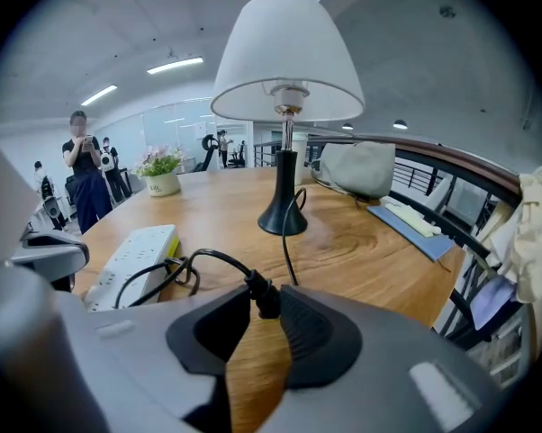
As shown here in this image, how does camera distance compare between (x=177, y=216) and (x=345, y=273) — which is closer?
(x=345, y=273)

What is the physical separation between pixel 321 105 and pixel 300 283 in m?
0.234

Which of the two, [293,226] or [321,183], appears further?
[321,183]

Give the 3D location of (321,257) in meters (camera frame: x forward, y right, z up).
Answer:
(0.191, 0.076, -0.060)

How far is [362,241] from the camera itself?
221 millimetres

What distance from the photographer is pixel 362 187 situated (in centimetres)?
37.0

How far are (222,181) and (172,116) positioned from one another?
4.073 metres

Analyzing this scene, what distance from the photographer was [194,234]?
0.224 m

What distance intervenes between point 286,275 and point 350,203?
32.0 cm

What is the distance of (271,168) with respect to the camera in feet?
2.716

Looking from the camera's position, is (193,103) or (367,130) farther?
(367,130)

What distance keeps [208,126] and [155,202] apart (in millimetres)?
3858

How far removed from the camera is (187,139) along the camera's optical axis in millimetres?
3036

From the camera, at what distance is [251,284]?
102mm

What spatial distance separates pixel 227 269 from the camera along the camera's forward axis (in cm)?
16.2

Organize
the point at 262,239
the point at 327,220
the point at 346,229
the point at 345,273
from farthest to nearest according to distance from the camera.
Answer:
the point at 327,220 → the point at 346,229 → the point at 262,239 → the point at 345,273

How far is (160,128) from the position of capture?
8.661 ft

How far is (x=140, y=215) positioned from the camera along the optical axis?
281mm

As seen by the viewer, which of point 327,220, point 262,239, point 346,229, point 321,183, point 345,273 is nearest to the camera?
point 345,273

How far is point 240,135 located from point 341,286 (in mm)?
4641

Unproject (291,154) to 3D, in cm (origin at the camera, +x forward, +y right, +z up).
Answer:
(20.0, 3.2, 9.6)

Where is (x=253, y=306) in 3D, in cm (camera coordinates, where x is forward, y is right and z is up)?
(13.0, -1.8, -9.8)

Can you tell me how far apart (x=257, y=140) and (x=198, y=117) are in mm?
2966
